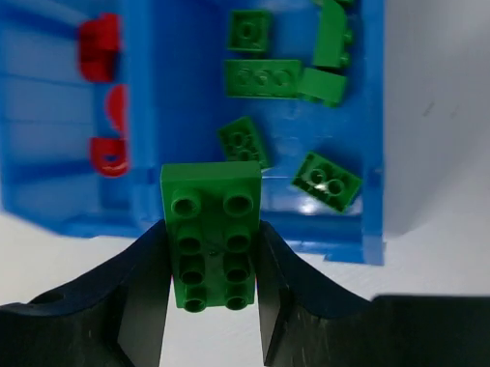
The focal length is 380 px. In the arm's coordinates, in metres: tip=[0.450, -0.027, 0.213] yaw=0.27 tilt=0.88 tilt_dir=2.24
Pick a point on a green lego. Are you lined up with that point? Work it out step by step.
Green lego: at (211, 199)
Where the gripper would land if it went straight down: (213, 230)
Gap right in the picture ≈ 0.010 m
Gap up in the picture ≈ 0.015 m
Picture right, in the arm's axes = (cos(yaw), sin(yaw)) = (cos(0.27), sin(0.27)) = (0.964, 0.267)
Picture up, in the arm's axes = (-sin(yaw), cos(yaw)) = (-0.267, 0.964)
Move = gap right × picture right + gap up × picture up = 0.010 × (0.964, 0.267) + 0.015 × (-0.267, 0.964) = (0.006, 0.017) m
New position = tip + move = (0.450, -0.027) + (0.006, 0.017) = (0.456, -0.010) m
Distance to move = √(0.006² + 0.017²) = 0.018 m
Lined up (within 0.02 m)? 0.018 < 0.02, so yes
